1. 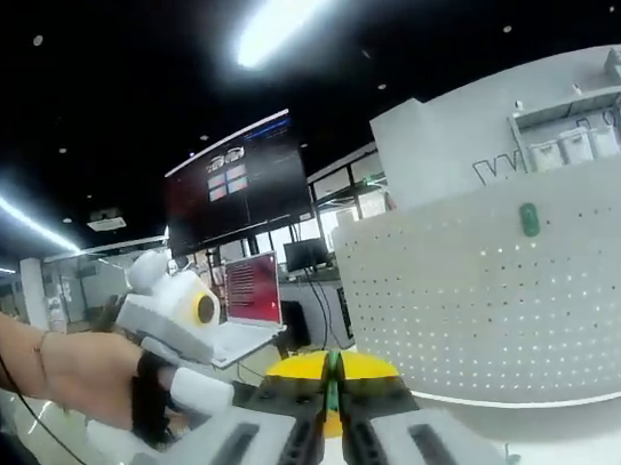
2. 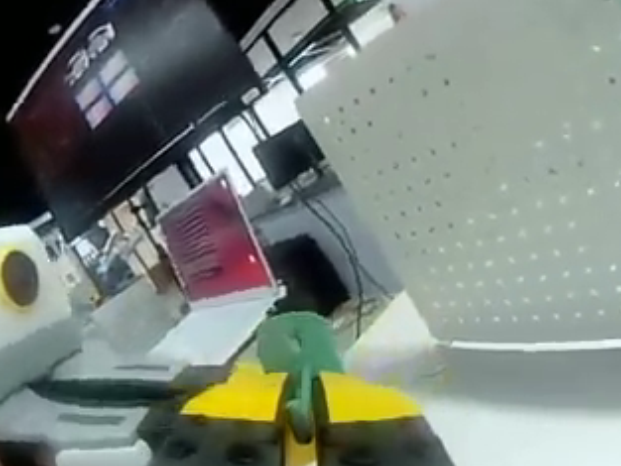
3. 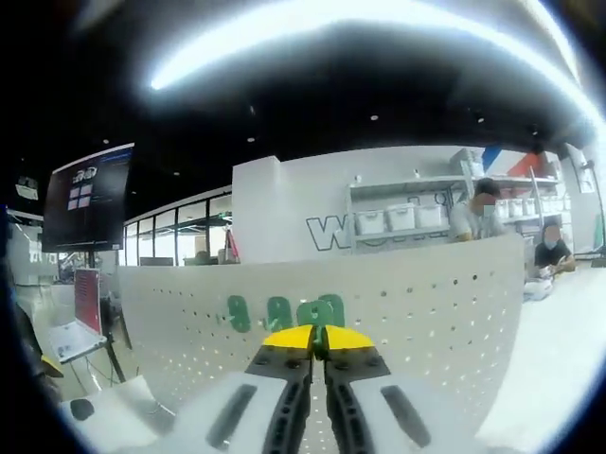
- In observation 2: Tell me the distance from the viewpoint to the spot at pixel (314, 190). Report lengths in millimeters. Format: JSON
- {"value_mm": 2864}
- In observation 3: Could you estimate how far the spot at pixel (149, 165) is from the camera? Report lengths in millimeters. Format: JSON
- {"value_mm": 2380}
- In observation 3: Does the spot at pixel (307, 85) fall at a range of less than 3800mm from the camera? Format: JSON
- {"value": true}
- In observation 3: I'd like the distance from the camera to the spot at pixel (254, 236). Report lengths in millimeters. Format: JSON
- {"value_mm": 2756}
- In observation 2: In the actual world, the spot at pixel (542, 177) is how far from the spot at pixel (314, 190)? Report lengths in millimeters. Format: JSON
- {"value_mm": 2571}
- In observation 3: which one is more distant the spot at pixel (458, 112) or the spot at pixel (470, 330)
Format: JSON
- {"value": "spot at pixel (458, 112)"}
